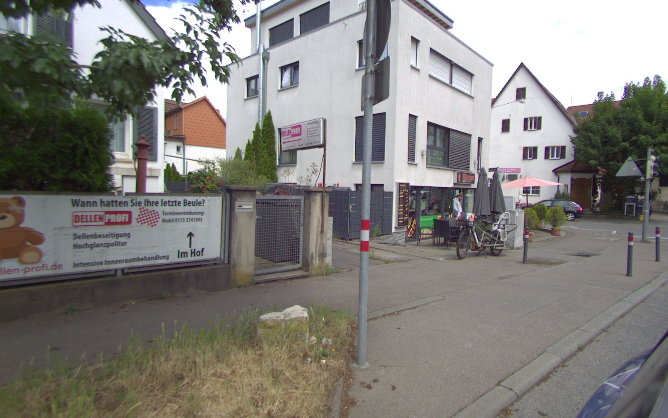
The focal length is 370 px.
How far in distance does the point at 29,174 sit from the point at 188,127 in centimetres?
2676

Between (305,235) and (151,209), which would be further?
(305,235)

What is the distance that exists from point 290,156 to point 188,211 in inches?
501

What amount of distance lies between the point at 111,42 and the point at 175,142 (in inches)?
1157

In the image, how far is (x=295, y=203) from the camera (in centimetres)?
708

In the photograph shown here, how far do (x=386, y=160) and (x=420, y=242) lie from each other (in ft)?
9.88

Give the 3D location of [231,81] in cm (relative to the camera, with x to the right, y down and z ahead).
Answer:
(-58, -69, 202)

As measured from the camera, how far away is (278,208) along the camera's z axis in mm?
6207

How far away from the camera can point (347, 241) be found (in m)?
10.9

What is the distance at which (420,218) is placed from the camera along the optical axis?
14.7 m

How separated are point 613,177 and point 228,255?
107ft

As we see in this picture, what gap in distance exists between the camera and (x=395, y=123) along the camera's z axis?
498 inches

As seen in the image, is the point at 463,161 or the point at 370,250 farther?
the point at 463,161

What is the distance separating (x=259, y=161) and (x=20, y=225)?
1206 centimetres

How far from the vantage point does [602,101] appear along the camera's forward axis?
28.2 meters

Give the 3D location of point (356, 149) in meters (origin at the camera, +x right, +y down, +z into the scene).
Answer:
(0.86, -2.15, 13.84)

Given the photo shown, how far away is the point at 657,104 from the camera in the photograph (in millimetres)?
24543

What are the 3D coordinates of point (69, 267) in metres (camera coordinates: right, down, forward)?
(-3.13, 0.67, 4.25)

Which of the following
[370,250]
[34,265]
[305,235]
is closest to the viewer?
[34,265]

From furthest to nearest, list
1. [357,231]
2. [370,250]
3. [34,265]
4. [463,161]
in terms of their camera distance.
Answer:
[463,161], [357,231], [370,250], [34,265]

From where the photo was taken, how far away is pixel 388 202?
12.9 meters

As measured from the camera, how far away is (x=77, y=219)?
4260mm

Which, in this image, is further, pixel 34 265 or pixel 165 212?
pixel 165 212
